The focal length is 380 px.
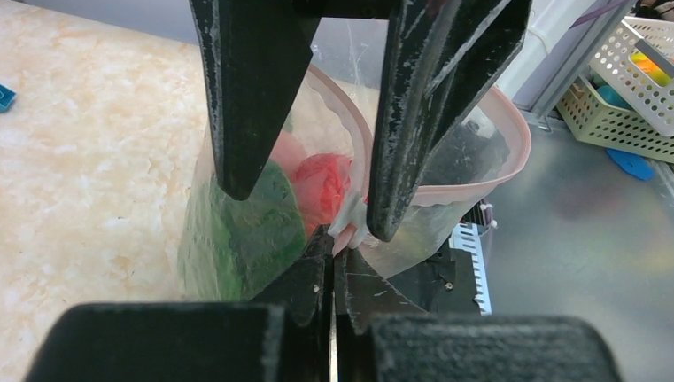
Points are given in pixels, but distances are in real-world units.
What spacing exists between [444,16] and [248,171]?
71 millimetres

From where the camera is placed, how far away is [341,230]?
0.405 feet

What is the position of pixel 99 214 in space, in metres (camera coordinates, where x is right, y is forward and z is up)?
(-0.266, 0.421, -0.026)

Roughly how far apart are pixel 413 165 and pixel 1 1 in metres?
0.861

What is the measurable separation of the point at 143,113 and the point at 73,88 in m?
0.112

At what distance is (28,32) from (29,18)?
4.5 cm

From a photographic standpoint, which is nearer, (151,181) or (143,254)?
(143,254)

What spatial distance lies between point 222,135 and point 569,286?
20.88 inches

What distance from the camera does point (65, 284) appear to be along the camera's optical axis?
36.6 centimetres

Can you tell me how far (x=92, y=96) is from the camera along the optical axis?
53.8 cm

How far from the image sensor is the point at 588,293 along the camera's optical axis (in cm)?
49.4

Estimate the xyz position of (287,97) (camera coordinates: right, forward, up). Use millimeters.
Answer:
(-17, 131, 32)

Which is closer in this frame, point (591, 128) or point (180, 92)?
point (180, 92)

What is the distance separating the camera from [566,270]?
1.679ft

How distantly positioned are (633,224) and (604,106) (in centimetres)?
20.4

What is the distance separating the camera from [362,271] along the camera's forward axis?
0.323ft

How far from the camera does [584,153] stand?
2.305 ft

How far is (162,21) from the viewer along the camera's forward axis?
70.7 centimetres

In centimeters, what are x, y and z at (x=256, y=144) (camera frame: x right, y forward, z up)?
(-2.5, 11.9, 1.4)

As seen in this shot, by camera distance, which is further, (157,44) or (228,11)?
(157,44)

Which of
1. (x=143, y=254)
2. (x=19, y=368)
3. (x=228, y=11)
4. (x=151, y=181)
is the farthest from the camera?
(x=151, y=181)

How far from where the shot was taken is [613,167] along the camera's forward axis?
692mm

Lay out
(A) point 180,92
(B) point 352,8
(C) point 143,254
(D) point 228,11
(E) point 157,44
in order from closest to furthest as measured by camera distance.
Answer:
1. (D) point 228,11
2. (B) point 352,8
3. (C) point 143,254
4. (A) point 180,92
5. (E) point 157,44
